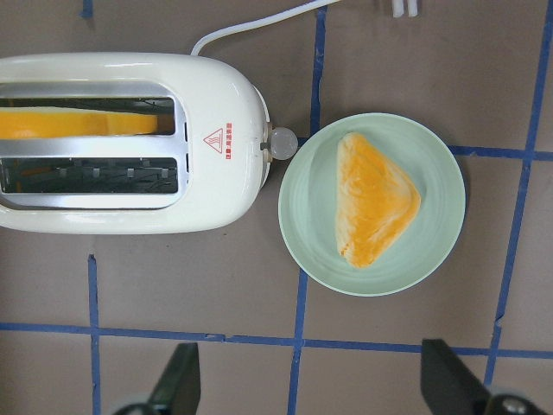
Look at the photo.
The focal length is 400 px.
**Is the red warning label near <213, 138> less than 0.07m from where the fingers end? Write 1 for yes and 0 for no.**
0

